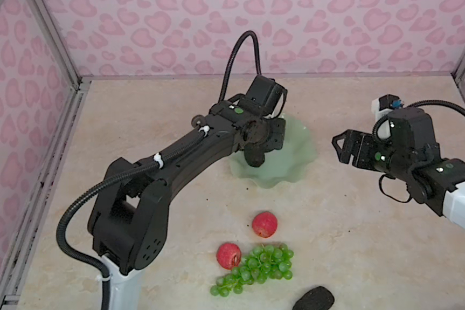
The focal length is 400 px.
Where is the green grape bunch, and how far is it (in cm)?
(261, 263), 82.9 cm
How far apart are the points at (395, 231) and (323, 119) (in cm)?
34.8
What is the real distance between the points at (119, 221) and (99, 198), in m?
0.041
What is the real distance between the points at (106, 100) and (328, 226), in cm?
72.0
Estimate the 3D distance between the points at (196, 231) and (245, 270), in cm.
16.2
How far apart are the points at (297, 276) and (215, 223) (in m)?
0.217
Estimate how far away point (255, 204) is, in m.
0.968
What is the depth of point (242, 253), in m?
0.855
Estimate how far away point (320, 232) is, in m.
0.924
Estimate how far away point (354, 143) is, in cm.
76.3
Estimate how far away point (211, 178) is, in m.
1.013
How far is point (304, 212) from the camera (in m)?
0.953
